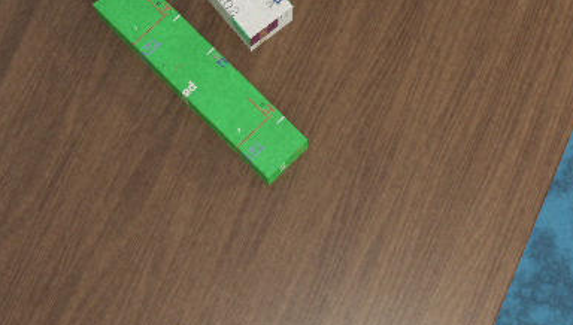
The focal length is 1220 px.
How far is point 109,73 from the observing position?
1061 mm

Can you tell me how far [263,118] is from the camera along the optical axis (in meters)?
1.018

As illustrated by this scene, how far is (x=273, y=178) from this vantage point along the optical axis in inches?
40.58

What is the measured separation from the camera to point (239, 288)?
3.355ft

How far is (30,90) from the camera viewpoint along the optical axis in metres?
1.058

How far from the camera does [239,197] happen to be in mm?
1038

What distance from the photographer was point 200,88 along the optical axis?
40.29 inches

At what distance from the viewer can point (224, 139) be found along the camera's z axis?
1034mm
